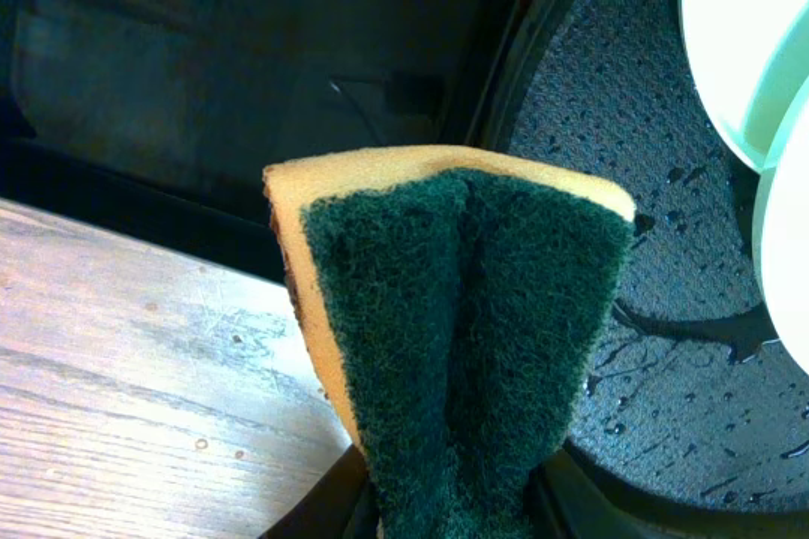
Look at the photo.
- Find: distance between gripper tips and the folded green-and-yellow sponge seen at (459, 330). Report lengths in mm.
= 37
